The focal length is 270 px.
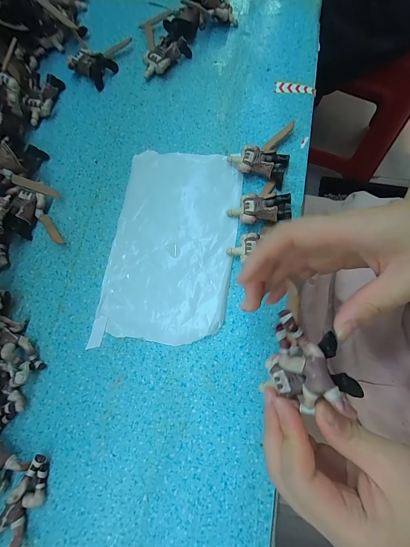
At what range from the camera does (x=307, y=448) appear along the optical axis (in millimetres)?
148

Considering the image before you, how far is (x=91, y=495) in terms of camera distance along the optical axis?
0.210m

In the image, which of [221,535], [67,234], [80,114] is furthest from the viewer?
[80,114]

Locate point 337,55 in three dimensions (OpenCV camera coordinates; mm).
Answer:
(293, -482, 600)

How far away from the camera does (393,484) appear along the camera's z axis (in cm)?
14.7

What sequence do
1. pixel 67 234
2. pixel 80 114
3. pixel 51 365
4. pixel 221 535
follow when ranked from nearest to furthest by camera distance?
pixel 221 535 < pixel 51 365 < pixel 67 234 < pixel 80 114

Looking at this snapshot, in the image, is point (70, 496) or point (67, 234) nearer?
point (70, 496)

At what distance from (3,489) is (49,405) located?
0.201ft

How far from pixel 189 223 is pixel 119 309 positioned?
0.106 meters

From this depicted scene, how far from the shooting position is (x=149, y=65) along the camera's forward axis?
311 millimetres

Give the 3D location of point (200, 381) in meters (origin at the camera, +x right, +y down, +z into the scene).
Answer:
(-0.004, 0.091, 0.228)

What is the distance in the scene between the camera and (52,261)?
26.6 cm

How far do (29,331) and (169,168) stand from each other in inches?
8.19

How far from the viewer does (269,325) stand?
0.793 ft

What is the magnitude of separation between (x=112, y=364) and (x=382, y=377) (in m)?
0.272

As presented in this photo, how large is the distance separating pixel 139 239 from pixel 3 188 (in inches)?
5.65

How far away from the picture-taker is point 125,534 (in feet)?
0.666

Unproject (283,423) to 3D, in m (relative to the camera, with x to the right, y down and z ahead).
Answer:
(0.046, 0.088, 0.159)

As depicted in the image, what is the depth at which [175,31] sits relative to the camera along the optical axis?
1.052ft

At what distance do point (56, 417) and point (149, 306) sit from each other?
118 millimetres

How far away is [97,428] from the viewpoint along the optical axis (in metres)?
0.224

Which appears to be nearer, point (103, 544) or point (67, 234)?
point (103, 544)

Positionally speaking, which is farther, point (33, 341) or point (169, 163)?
point (169, 163)
